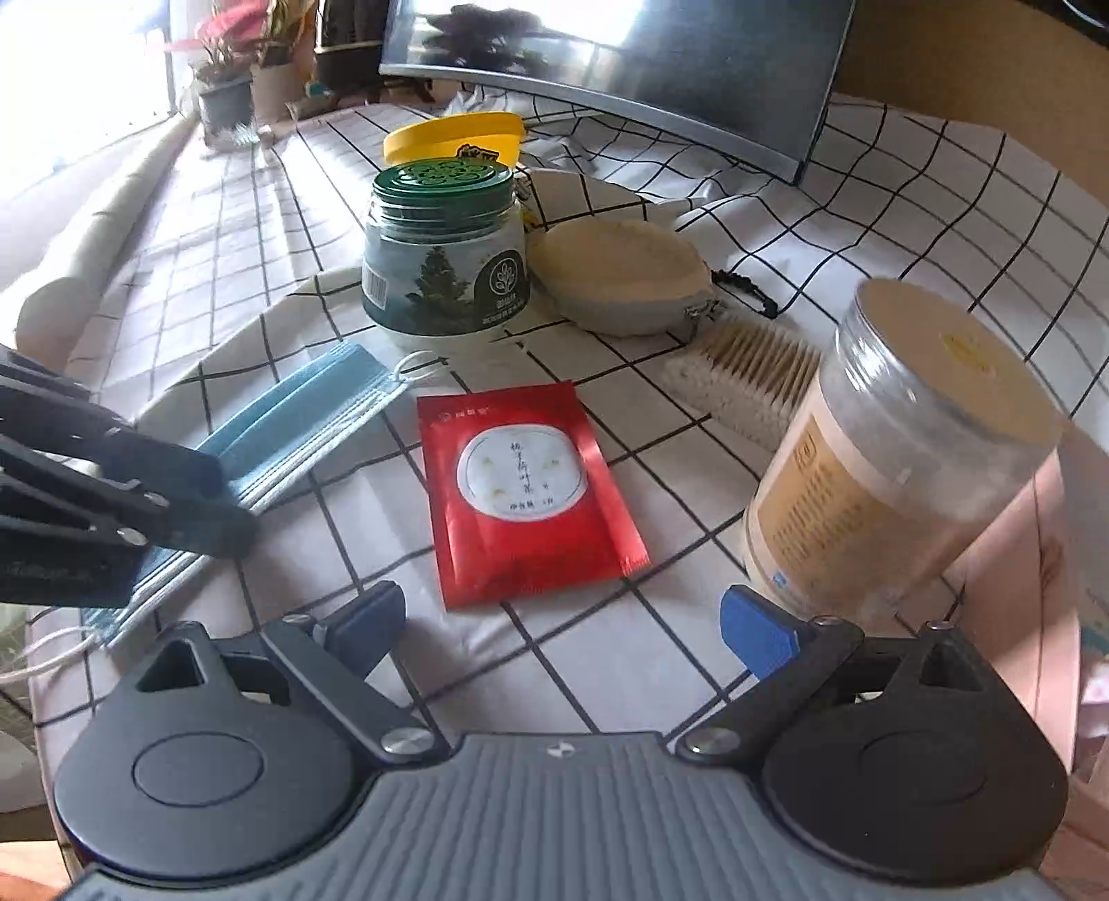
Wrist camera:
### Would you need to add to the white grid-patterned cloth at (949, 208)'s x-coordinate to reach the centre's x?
no

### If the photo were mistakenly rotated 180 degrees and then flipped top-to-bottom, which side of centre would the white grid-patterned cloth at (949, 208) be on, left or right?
left

